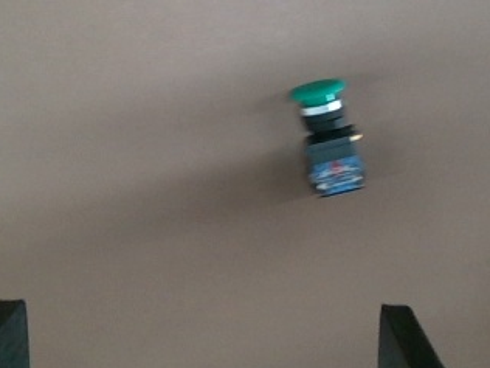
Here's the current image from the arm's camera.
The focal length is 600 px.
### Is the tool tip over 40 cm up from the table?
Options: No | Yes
No

